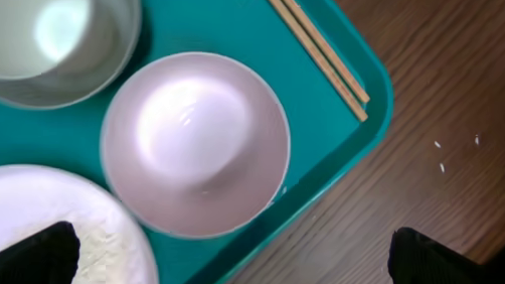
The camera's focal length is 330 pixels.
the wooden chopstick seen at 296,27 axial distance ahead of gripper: 18.8 cm.
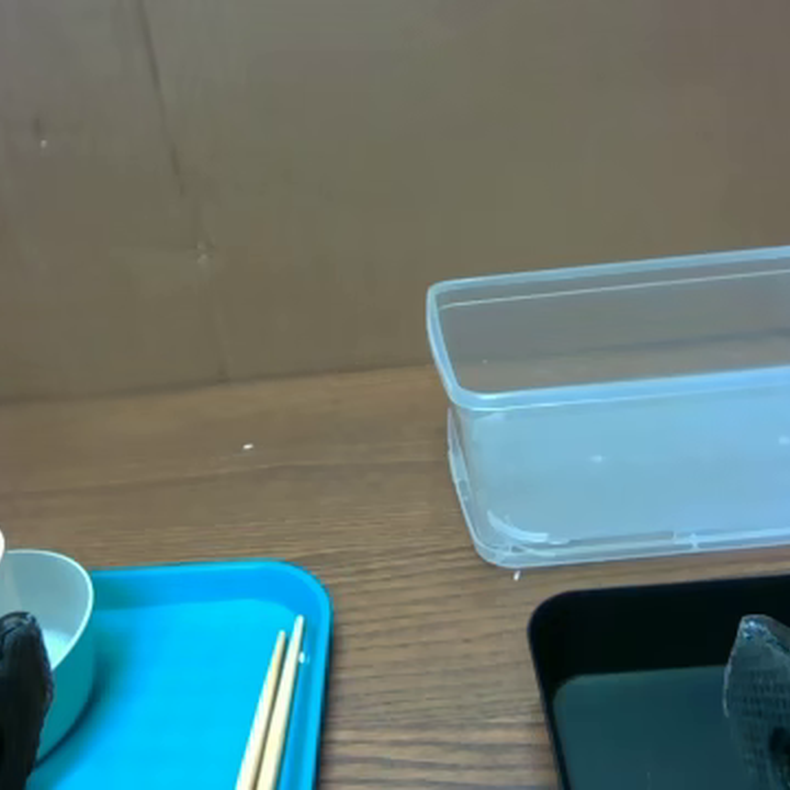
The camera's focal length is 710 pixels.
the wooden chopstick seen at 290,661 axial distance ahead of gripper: 17.7 cm.
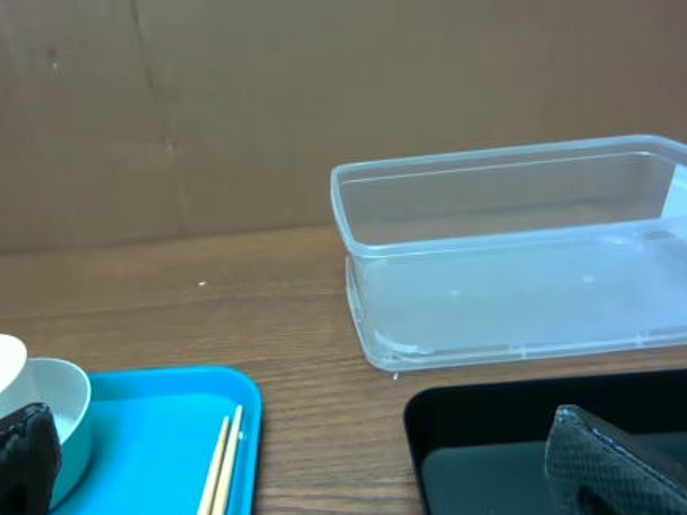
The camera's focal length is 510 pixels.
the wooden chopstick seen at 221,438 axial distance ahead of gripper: 17.9 cm.
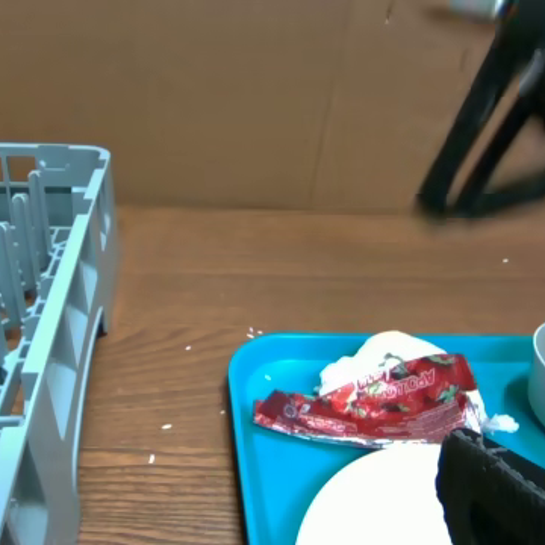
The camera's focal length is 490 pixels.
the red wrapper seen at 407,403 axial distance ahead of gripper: 16.4 cm.
